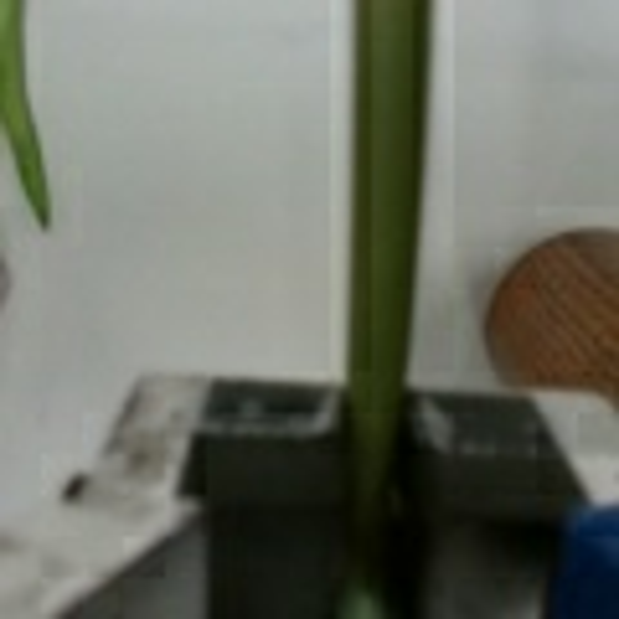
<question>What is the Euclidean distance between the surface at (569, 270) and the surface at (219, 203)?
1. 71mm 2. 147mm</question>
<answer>2</answer>
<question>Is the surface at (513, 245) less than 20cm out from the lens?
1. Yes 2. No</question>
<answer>2</answer>
